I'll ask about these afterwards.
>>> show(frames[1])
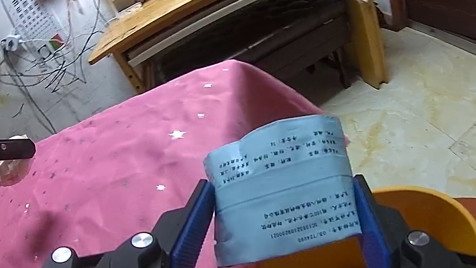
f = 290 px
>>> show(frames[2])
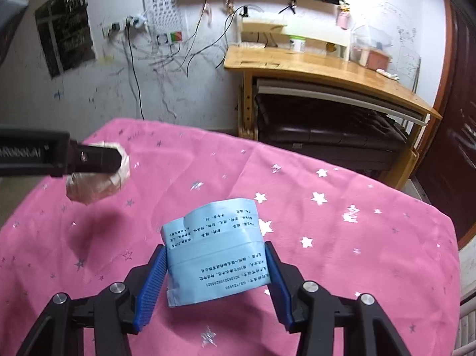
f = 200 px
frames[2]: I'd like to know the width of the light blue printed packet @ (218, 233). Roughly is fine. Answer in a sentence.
Measured across, the light blue printed packet @ (218, 233) comes to 2 inches.
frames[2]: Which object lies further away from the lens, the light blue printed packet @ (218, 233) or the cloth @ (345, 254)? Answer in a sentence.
Ranking the light blue printed packet @ (218, 233) and the cloth @ (345, 254) by depth, the farther comes out as the cloth.
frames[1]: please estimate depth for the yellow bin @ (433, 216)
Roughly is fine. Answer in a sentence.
The yellow bin @ (433, 216) lies at roughly 10 inches from the camera.
